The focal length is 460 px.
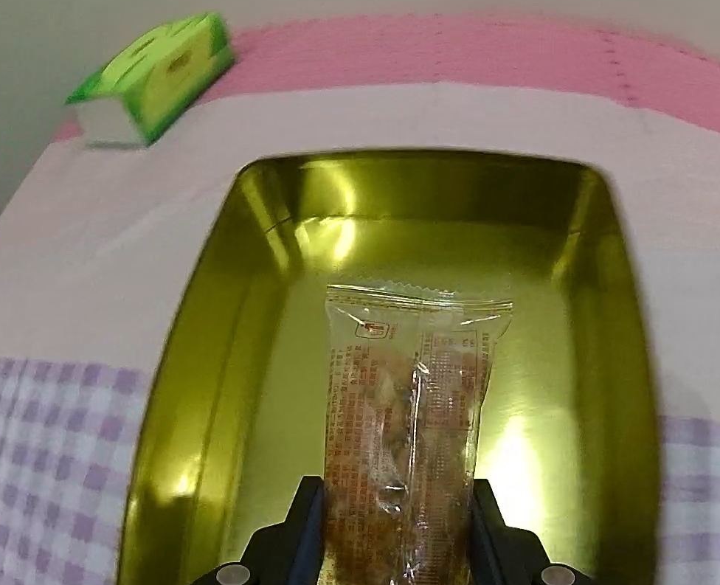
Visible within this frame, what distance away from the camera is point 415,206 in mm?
235

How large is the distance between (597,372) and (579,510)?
63mm

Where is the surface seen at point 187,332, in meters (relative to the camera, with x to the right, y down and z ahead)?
(-0.072, 0.015, 0.178)

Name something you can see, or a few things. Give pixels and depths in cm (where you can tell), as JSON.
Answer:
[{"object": "green tissue pack", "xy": [156, 75], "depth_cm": 32.6}, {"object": "open gold tin", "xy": [215, 344], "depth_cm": 19.9}, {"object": "clear snack packet", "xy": [410, 433]}, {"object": "pink mat", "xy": [539, 57], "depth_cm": 33.8}]

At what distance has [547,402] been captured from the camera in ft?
0.58

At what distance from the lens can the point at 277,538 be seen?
8.5cm

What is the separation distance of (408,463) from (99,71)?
42.8cm

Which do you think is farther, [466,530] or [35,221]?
[35,221]

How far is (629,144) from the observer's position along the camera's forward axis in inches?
10.46

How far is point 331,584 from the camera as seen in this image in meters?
0.10

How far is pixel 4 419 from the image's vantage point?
0.22 m

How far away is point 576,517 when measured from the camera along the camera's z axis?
0.489 ft

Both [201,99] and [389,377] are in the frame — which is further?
[201,99]

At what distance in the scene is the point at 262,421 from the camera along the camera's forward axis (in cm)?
19.3

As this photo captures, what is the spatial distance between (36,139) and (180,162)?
0.54m

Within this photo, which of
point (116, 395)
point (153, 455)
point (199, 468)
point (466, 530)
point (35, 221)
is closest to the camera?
point (466, 530)

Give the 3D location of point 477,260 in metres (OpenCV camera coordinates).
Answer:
(0.059, -0.017, 0.224)

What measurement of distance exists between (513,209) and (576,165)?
0.146 ft
